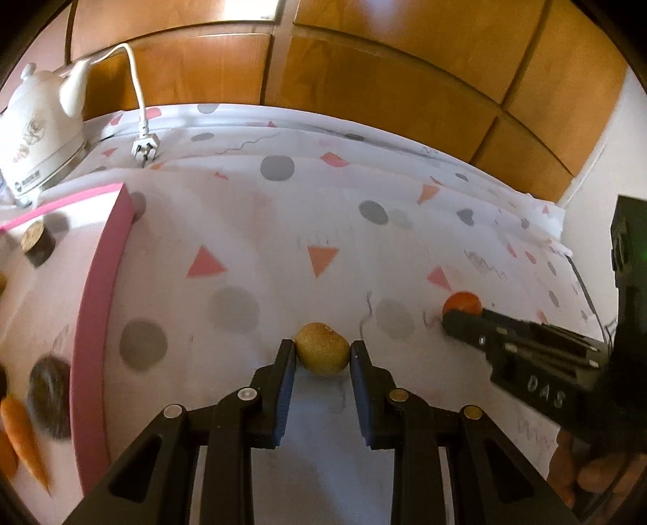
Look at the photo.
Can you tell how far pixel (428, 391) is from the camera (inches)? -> around 5.2 in
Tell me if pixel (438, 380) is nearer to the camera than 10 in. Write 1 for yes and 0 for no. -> 1
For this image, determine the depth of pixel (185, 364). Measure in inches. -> around 4.2 in
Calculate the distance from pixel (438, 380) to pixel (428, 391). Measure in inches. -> around 0.5 in
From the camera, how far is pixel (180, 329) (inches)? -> around 4.6 in
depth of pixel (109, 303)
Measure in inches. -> around 4.1 in
